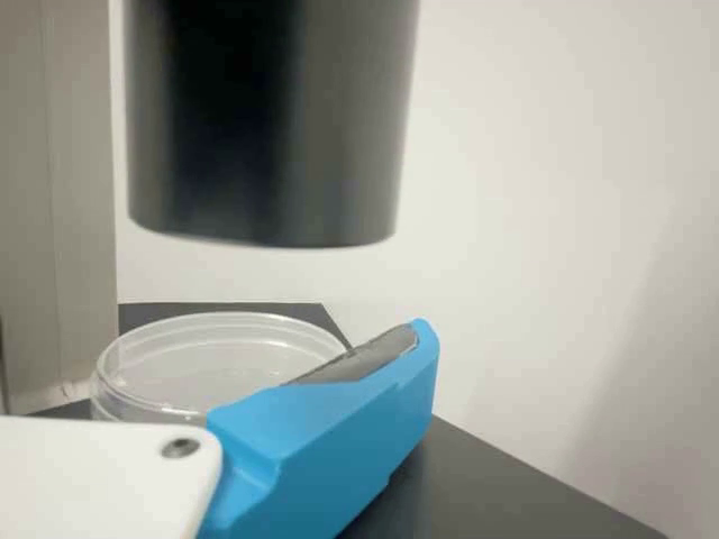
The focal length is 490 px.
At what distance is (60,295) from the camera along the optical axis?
17.3 cm

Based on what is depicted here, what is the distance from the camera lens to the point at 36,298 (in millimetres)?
166

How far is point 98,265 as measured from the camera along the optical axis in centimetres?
18.2

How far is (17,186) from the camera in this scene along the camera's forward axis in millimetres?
155

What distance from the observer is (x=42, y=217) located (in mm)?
162

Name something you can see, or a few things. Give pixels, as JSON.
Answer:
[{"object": "clear lidded petri dish", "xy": [207, 365]}, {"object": "black condenser tube", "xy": [264, 111]}]

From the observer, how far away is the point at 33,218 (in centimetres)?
16.0
